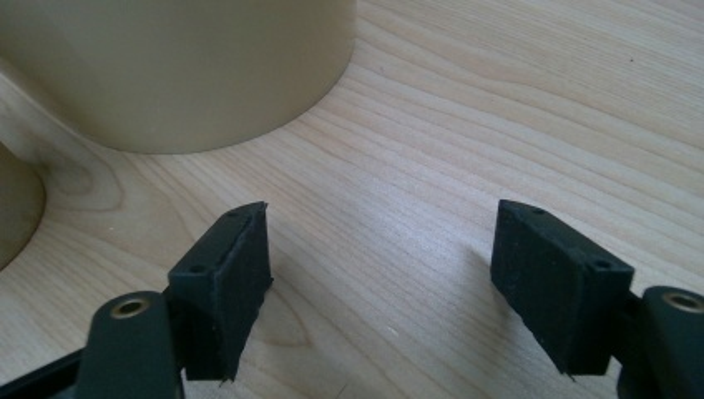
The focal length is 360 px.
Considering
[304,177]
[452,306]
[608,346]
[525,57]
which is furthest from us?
[525,57]

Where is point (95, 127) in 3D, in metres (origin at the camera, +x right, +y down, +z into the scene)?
(-0.084, -0.024, 0.117)

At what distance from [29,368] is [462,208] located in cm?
12.8

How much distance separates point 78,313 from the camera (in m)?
0.099

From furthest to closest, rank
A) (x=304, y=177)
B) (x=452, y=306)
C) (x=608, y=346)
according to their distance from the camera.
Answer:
(x=304, y=177) > (x=452, y=306) > (x=608, y=346)

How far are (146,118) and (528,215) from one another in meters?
0.111

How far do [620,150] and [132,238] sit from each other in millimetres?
168

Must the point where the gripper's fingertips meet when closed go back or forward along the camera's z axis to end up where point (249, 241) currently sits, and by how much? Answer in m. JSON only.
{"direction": "back", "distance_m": 0.037}

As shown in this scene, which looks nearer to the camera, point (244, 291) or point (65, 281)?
point (244, 291)

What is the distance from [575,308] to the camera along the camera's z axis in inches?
2.47

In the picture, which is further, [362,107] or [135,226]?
[362,107]

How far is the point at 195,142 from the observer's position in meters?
0.122

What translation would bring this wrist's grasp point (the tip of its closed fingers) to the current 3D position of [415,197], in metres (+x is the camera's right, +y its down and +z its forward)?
(0.012, -0.007, 0.006)

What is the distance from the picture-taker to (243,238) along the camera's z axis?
7.2 centimetres

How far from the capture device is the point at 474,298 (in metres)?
0.102

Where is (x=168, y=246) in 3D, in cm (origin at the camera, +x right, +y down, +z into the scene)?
(-5.6, 1.5, 11.0)

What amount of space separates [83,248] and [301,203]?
0.067m

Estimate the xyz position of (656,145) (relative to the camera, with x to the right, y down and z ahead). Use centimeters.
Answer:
(11.0, -1.9, 13.0)

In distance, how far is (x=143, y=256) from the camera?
0.108 meters

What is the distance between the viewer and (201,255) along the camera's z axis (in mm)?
65

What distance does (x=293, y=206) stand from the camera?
4.59 inches

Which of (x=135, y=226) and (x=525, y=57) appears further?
(x=525, y=57)

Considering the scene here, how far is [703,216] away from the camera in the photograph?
115 millimetres

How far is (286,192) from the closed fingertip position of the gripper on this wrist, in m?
0.032

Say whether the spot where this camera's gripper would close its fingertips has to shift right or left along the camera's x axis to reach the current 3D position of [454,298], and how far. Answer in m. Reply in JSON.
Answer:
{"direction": "right", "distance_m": 0.020}

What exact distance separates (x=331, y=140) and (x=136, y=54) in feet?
0.208

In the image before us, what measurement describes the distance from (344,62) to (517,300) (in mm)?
108
